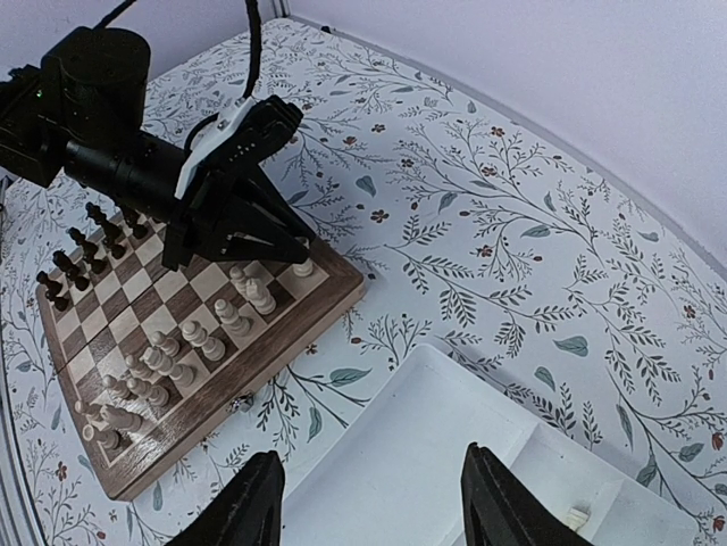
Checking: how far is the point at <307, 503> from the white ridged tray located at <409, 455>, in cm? about 8.3 centimetres
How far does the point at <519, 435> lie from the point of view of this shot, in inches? about 10.0 inches
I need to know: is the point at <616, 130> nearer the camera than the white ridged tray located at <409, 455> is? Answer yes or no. no
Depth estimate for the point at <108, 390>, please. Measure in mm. about 277 millimetres
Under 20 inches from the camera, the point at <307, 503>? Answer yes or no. yes
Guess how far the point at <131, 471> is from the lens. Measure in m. about 0.240 metres
